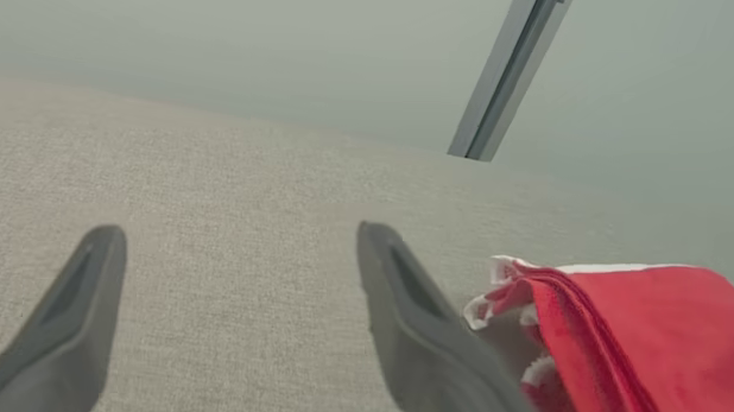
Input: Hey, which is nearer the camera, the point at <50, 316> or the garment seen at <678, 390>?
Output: point at <50, 316>
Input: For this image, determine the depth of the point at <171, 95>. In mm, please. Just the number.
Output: 724
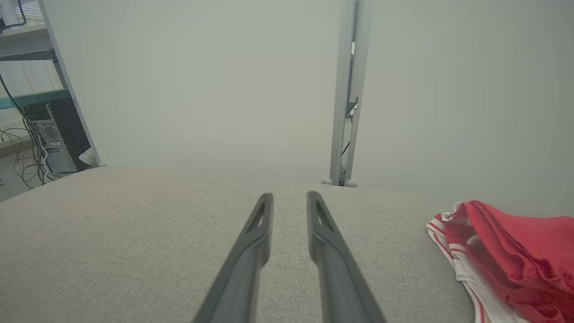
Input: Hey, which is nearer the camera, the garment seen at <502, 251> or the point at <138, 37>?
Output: garment seen at <502, 251>
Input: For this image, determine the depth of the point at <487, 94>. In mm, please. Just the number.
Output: 540
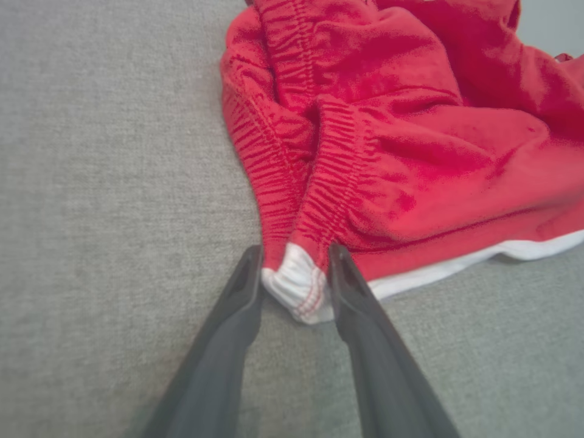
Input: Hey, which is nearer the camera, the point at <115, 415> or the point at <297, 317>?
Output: point at <115, 415>
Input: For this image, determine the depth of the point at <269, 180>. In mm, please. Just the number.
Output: 122
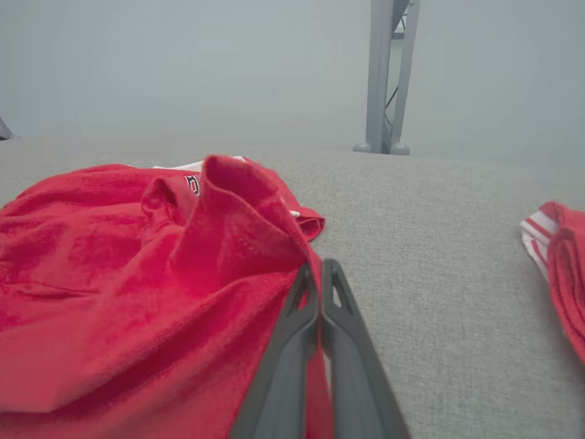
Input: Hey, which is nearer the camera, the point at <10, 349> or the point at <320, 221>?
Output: point at <10, 349>
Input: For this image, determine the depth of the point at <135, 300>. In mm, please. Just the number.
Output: 167
